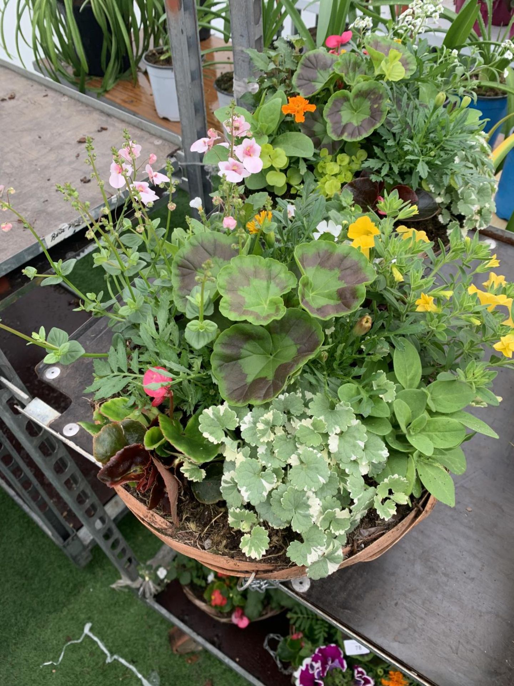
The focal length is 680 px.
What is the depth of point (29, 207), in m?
0.890
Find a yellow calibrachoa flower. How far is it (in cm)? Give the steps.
Position in the image: (363, 234)
Opposite edges: (360, 217), (368, 258)
Apparent span = √((368 − 360)² + (258 − 217)²) = 42 px
Real span ≈ 3.8 cm
Depth = focal length × real span / apparent span = 680 × 3.8 / 42 = 61.5 cm
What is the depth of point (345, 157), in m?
0.814
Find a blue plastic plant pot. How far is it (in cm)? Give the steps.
Position in the image: (491, 112)
Opposite edges: (490, 95), (493, 146)
Apparent span = √((493 − 490)² + (146 − 95)²) = 51 px
Real span ≈ 8.3 cm
Depth = focal length × real span / apparent span = 680 × 8.3 / 51 = 110.7 cm
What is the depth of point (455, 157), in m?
0.812
